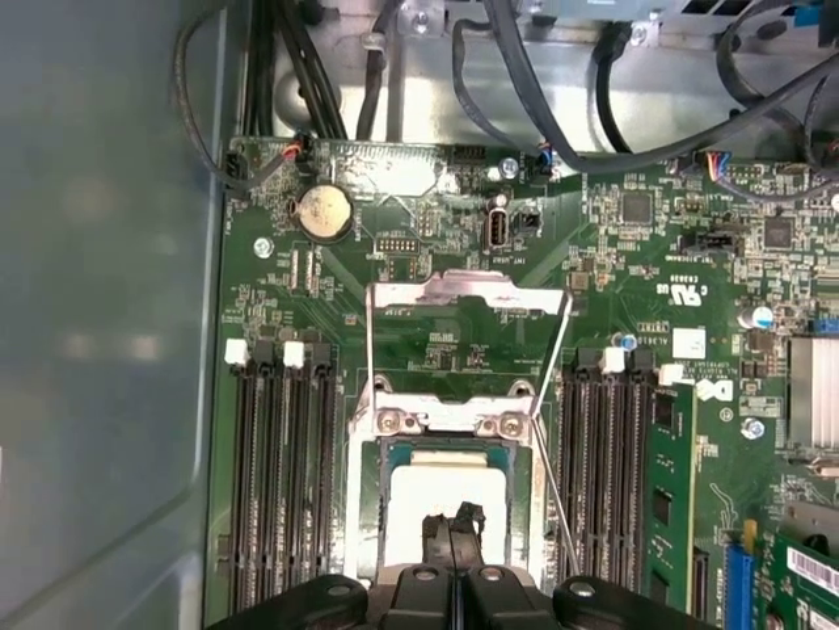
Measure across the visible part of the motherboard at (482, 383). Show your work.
Actual size ≈ 23.4 cm
Edges: (217, 381), (829, 386)
Size in the image = √((829 − 217)² + (386 − 381)²) = 612 px
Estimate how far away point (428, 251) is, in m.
0.205
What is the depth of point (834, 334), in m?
0.204
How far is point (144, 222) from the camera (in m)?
0.149
